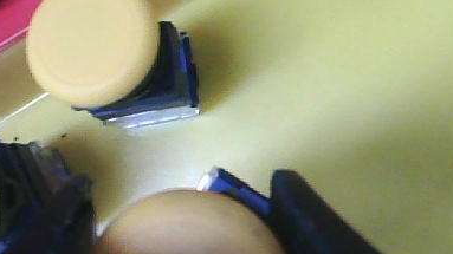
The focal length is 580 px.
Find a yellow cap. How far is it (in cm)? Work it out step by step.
Position in the image: (92, 41)
Opposite edges: (35, 11), (150, 68)
Apparent span = √((150 - 35)² + (68 - 11)²) = 128 px
Physical span ≈ 3.7 cm
Distance from the camera = focal length · physical span / apparent span = 580 · 3.7 / 128 = 16.8 cm
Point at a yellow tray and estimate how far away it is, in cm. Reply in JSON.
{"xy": [368, 8], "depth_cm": 22.3}
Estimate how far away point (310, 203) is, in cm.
9.7
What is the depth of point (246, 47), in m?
0.229
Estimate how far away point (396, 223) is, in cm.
20.2
